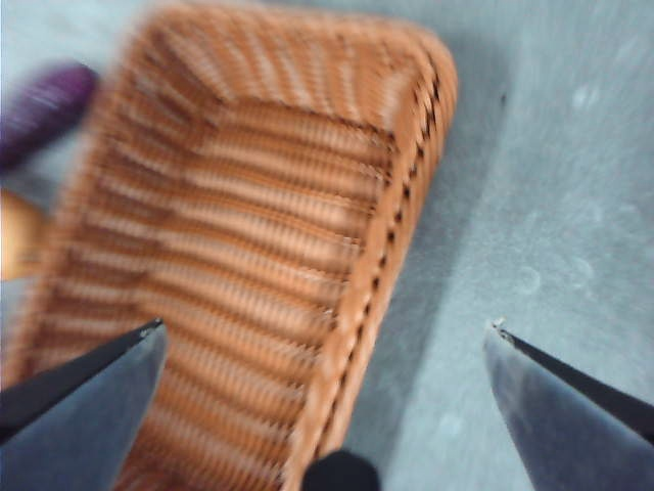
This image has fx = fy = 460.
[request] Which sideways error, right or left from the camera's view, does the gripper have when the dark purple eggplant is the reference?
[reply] Right.
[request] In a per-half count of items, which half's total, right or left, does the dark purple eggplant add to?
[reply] Left.
